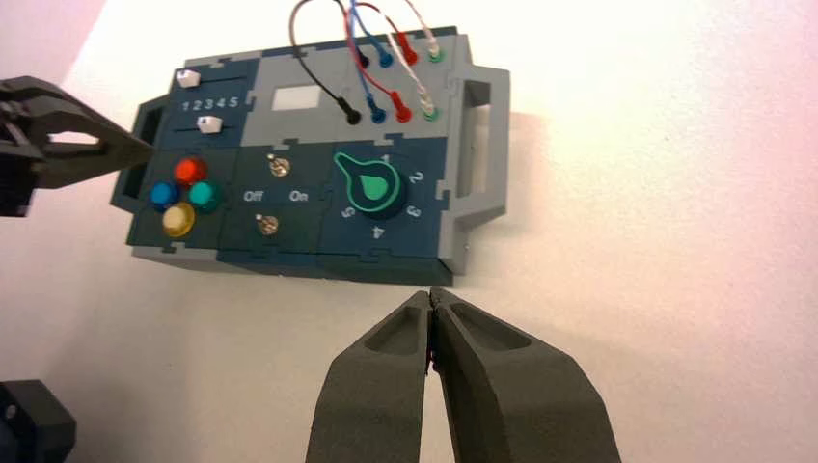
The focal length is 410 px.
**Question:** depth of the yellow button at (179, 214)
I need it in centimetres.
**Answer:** 36.8 cm

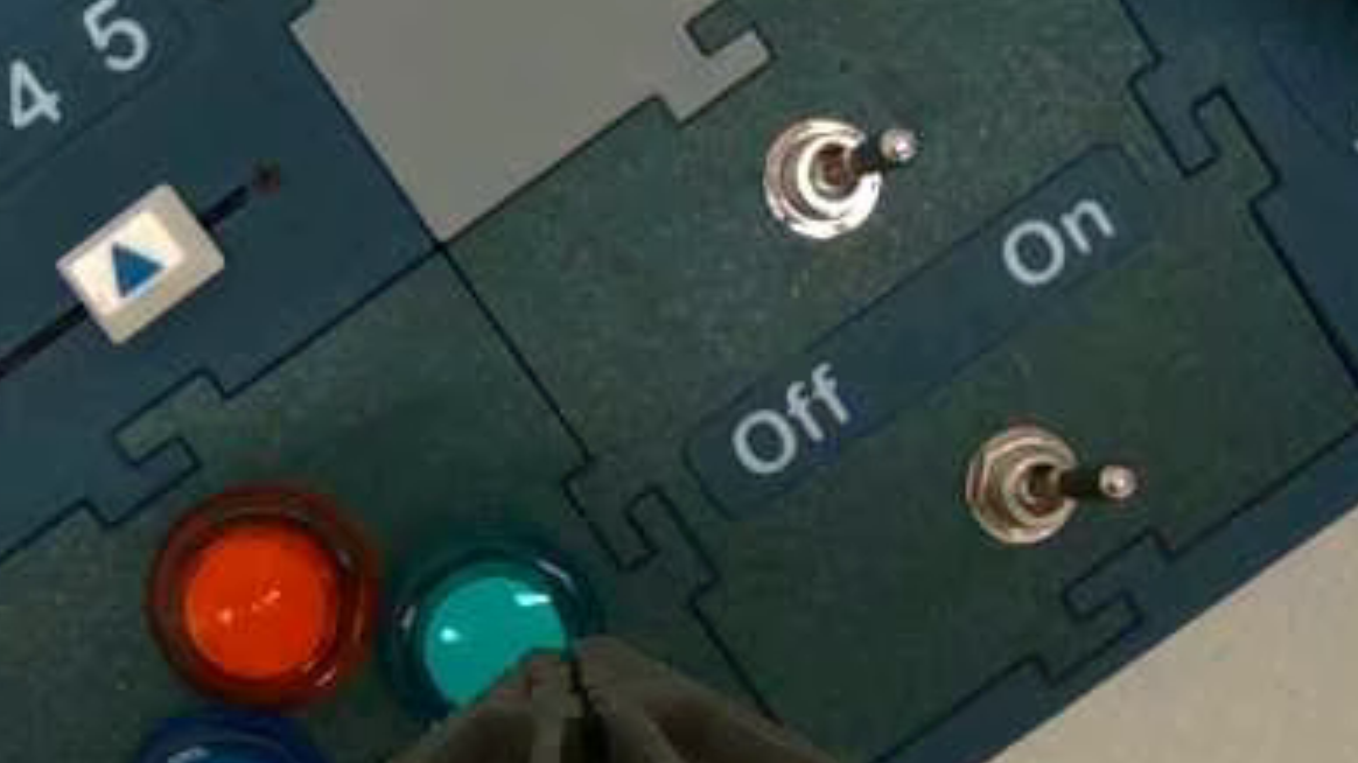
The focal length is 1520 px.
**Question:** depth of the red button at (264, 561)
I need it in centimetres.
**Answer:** 20.7 cm

